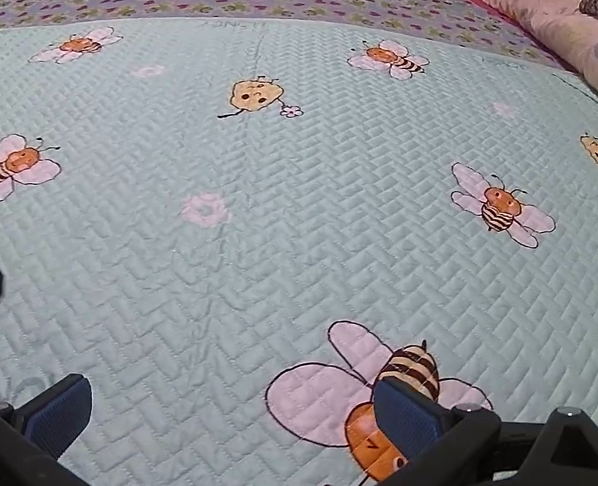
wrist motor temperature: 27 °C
The spot at (71, 131) and the spot at (254, 260): which of them is farther from the lens? -> The spot at (71, 131).
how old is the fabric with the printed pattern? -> Can't tell its age from a photo.
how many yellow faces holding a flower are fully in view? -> just one
Can you tell me whether the quilt seen at (209, 164) or the spot at (7, 390) is closer to the camera? -> The spot at (7, 390).
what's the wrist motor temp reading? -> 27 °C
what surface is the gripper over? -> A pale blue-green quilted cover, probably on a bed.
